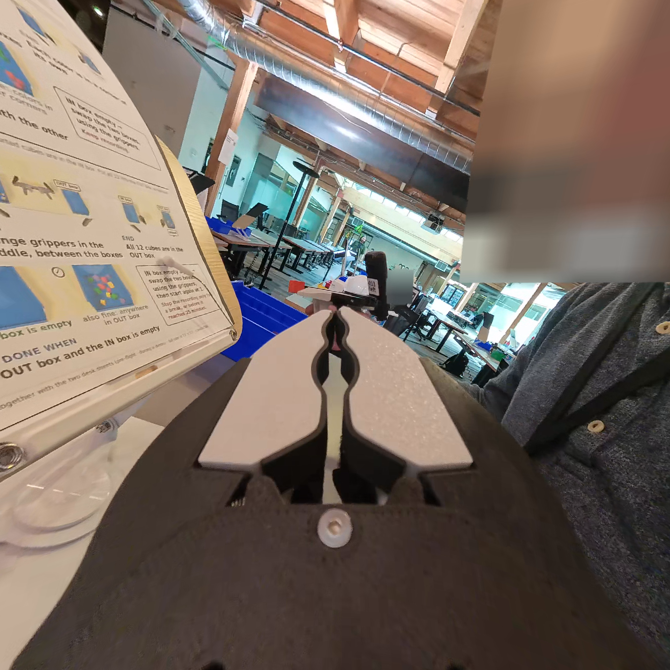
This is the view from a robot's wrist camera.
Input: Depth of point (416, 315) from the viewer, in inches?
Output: ~112.5 in.
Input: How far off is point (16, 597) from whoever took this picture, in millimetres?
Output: ~195 mm.
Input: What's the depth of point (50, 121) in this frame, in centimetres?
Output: ~18.9 cm.
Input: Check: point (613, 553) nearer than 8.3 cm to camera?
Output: No.
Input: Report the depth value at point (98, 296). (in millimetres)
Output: ~188 mm.
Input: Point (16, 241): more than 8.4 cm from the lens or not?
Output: Yes.
